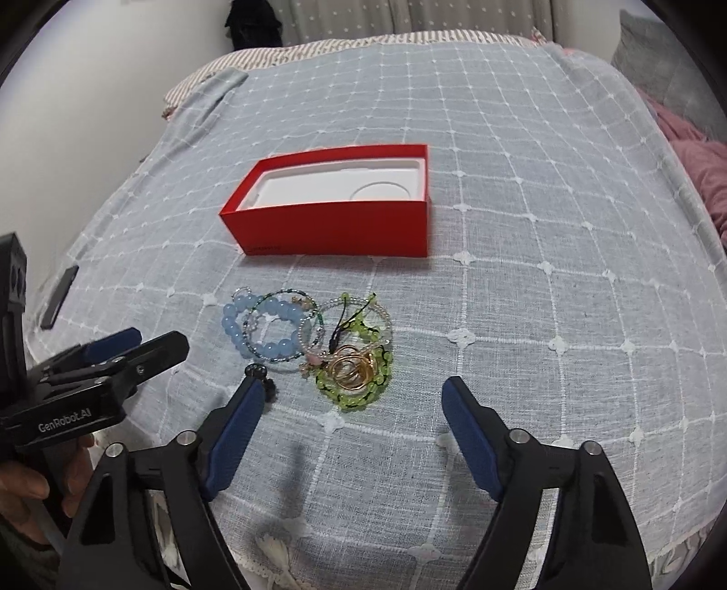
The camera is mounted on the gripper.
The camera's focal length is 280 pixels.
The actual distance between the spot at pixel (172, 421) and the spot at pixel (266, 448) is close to 8.4 cm.
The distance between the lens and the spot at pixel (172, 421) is 16.1 cm.
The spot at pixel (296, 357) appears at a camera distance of 18.2 cm.
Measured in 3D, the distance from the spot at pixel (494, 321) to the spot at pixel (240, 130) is 75.9 cm.
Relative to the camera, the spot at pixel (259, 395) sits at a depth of 10.4 cm.
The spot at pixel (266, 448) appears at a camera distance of 14.4 cm.
